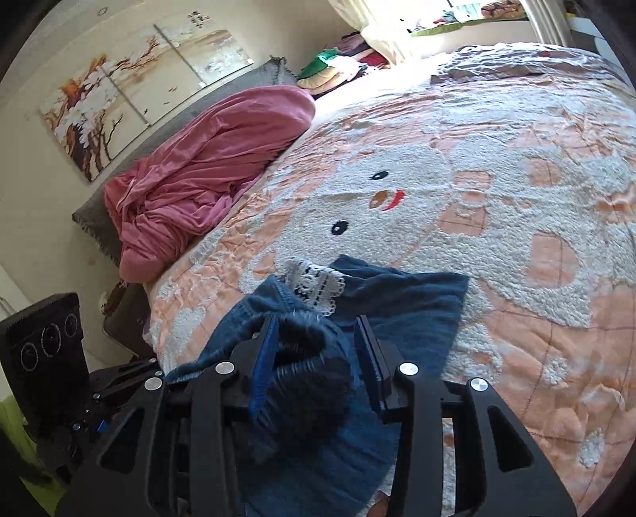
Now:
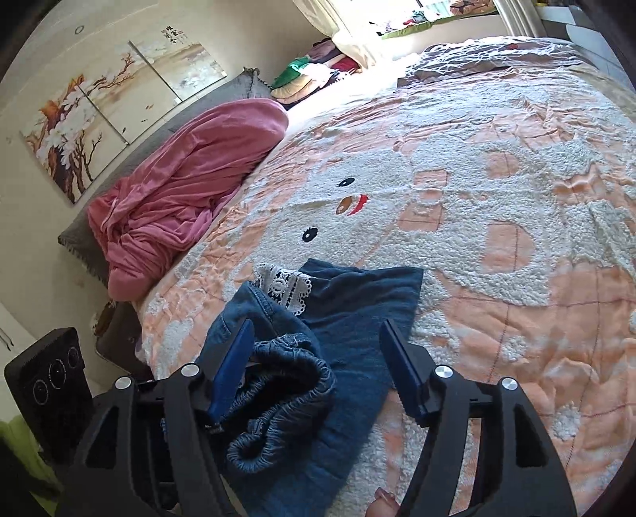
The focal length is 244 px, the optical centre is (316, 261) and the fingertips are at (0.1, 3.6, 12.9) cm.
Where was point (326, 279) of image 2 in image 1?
[362, 279]
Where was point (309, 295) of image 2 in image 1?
[340, 295]
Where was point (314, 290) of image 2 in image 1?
[347, 290]
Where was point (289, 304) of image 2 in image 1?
[317, 303]
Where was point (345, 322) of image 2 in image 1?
[381, 329]
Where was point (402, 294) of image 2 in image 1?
[446, 303]
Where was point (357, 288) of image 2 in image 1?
[397, 291]
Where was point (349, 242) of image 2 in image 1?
[385, 240]
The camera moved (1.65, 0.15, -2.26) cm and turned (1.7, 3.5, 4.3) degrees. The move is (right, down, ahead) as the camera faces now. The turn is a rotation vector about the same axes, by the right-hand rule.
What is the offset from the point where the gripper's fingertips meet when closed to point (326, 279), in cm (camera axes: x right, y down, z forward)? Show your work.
Same point in image 1: (362, 279)
Lens distortion: small
With the camera's turn undone = (362, 279) rotated by (-1.7, -3.5, -4.3) degrees = (348, 283)
Shift in x = 348 - 326 = 22 px
Pixels from centre = 348 - 316 = 32 px
Depth = (focal length * move right - pixels from centre * move ahead) / shift = (244 * 1.65 - 32 * (-2.26)) / 22 = (402.6 - (-72.32)) / 22 = 474.92 / 22 = 21.6 cm
Right of the camera = (x - centre x) * depth / focal length = (326 - 316) * 21.6 / 244 = 0.9 cm
Down from the camera = (y - centre y) * depth / focal length = (279 - 261) * 21.6 / 244 = 1.6 cm
Offset = (right, down, depth) - fingertips = (0.9, 1.6, 21.6) - (0.1, 3.6, 12.9) = (0.8, -2.0, 8.7) cm
If I closed now, would that point be between the fingertips? no
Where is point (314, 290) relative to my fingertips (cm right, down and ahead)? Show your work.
Same point in image 1: (347, 290)
Lens distortion: small
With the camera's turn undone = (347, 290) rotated by (-1.7, -3.5, -4.3) degrees = (334, 295)
Shift in x = 334 - 314 = 20 px
Pixels from centre = 334 - 316 = 18 px
Depth = (focal length * move right - pixels from centre * move ahead) / shift = (244 * 1.65 - 18 * (-2.26)) / 20 = (402.6 - (-40.68)) / 20 = 443.28 / 20 = 22.2 cm
Right of the camera = (x - centre x) * depth / focal length = (314 - 316) * 22.2 / 244 = -0.2 cm
Down from the camera = (y - centre y) * depth / focal length = (290 - 261) * 22.2 / 244 = 2.6 cm
Offset = (right, down, depth) - fingertips = (-0.2, 2.6, 22.2) - (0.1, 3.6, 12.9) = (-0.3, -1.0, 9.3) cm
If I closed now, would that point be between the fingertips? no
